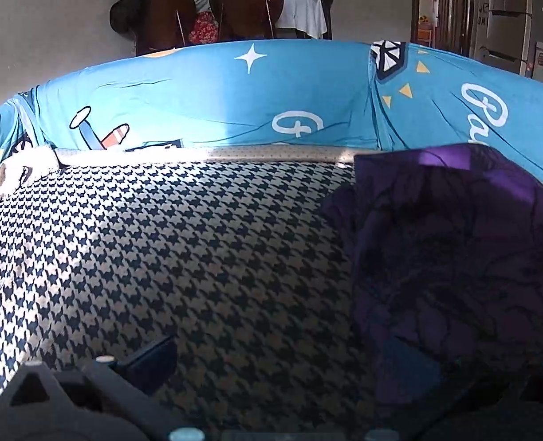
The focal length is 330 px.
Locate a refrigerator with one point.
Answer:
[533, 18]

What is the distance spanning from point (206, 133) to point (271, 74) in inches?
5.47

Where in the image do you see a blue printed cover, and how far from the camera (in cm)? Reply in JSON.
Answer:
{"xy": [255, 98], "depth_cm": 48.3}

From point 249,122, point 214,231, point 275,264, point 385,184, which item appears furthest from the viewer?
point 249,122

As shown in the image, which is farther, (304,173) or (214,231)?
(304,173)

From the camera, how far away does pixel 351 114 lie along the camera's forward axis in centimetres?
45.5

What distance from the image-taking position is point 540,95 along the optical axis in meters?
0.373

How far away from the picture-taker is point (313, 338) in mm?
239

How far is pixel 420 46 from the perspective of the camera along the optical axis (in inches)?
16.83

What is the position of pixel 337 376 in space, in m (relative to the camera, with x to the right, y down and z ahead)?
(0.046, 0.108, 0.210)

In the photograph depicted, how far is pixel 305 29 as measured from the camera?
1674 millimetres

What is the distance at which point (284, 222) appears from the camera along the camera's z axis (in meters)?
0.354

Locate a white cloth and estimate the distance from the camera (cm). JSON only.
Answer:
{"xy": [303, 12], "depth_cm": 161.7}

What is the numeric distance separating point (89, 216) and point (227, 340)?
27.9 cm

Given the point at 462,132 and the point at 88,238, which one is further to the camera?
the point at 462,132

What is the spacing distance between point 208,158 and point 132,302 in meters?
0.274

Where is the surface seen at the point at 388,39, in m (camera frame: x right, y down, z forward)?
(1.376, -2.251, 3.421)

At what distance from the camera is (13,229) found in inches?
14.90

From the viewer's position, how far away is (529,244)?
0.136m

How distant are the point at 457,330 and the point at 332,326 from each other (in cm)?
13.7
